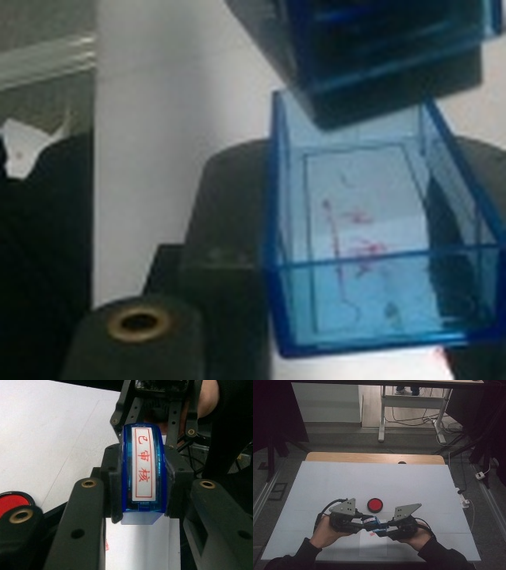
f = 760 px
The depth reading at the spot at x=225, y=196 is 9.4 centimeters.
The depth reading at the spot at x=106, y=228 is 24.3 centimeters.
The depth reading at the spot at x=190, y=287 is 7.8 centimeters.
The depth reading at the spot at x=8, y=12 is 146.0 centimeters.
